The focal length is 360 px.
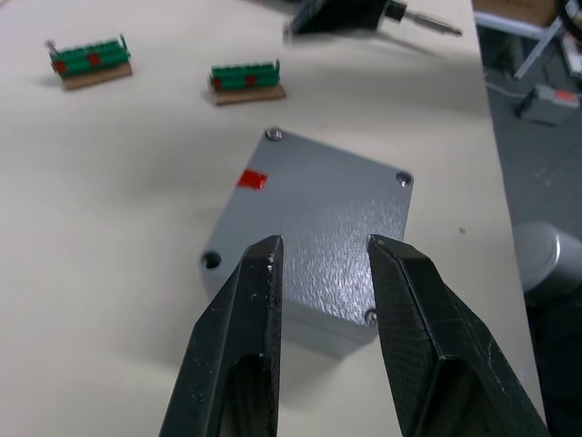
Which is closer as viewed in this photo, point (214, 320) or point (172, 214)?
point (214, 320)

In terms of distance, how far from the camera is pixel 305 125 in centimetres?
23.0

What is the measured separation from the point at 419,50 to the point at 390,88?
60 millimetres

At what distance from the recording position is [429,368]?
59mm

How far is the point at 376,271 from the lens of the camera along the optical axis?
97 millimetres

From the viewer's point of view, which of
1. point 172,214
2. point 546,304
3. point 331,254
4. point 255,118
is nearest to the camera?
point 331,254

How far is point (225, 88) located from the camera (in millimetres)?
229

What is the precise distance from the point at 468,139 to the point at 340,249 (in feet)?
0.543

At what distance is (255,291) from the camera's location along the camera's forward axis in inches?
2.70

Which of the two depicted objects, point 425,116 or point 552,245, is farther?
point 552,245

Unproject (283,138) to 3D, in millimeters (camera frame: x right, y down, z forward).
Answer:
(-4, -34, 154)

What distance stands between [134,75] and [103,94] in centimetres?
2.5

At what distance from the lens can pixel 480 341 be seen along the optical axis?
60 millimetres

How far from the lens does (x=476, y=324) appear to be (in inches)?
2.48

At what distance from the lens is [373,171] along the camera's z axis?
0.150 metres

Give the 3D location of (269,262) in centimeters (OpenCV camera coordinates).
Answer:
(-0.5, 0.9, 7.6)

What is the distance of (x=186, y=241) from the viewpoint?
176mm

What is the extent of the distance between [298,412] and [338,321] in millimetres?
52

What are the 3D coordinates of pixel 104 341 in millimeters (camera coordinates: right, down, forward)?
(-78, 51, 148)

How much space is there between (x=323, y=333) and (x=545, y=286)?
0.873ft

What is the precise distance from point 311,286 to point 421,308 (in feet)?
0.191

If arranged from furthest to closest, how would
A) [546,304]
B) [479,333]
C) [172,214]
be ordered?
1. [546,304]
2. [172,214]
3. [479,333]
